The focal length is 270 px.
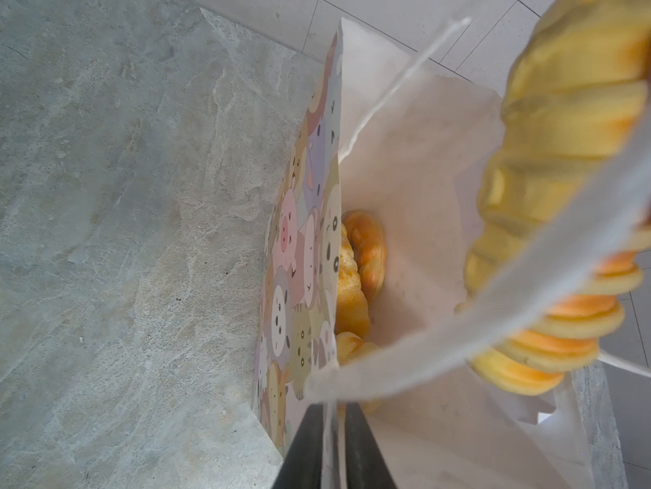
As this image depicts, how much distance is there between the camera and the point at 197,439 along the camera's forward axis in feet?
0.93

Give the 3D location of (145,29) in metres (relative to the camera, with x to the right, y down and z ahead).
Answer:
(-0.237, -0.266, 0.385)

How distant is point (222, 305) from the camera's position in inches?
12.86

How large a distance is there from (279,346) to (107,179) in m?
0.28

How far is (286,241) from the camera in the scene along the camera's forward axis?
20.2 centimetres

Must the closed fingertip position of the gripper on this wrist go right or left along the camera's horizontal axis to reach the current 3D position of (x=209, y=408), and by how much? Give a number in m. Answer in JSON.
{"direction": "left", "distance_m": 0.128}

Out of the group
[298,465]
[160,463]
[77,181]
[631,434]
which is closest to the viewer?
[298,465]

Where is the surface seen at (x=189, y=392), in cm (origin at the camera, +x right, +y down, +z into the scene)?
(-14.4, 14.7, 29.2)

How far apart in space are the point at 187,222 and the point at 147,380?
16.4 centimetres

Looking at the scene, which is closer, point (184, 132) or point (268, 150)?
point (184, 132)

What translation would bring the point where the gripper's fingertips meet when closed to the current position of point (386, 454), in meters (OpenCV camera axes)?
(0.042, 0.092, 0.105)

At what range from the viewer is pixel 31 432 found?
0.800ft

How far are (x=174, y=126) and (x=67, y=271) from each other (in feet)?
0.64

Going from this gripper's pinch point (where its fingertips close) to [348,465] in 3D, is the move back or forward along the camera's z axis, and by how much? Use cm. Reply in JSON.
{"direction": "back", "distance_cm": 2.7}

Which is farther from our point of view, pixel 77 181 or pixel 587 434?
pixel 587 434

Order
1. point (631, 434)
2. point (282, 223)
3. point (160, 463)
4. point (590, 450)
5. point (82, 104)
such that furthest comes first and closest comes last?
point (631, 434) → point (590, 450) → point (82, 104) → point (160, 463) → point (282, 223)

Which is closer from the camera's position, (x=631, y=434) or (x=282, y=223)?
(x=282, y=223)

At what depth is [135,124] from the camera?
0.35 meters

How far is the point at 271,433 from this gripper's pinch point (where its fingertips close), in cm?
12.8

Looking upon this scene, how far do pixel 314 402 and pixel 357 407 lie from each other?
0.02 meters

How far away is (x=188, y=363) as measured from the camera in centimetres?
29.9

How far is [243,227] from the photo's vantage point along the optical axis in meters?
0.36

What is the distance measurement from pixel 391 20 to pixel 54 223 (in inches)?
22.01

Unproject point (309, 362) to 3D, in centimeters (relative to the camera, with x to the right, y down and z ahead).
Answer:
(-0.7, 5.2, 12.6)

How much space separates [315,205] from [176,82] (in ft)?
1.17

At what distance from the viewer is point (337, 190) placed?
0.10 metres

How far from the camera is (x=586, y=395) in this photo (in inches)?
21.29
